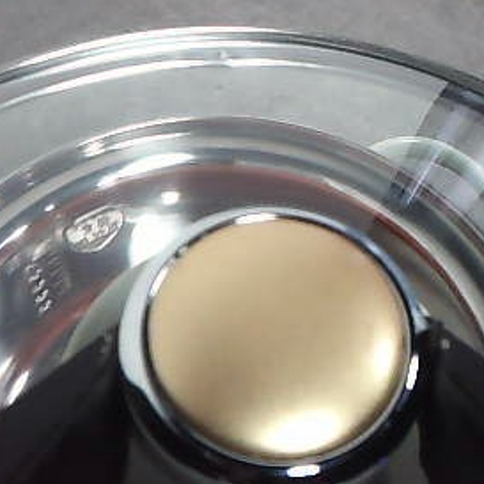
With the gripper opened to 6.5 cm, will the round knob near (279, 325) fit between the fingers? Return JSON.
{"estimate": true}
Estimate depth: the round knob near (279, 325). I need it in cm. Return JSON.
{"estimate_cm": 11.0}
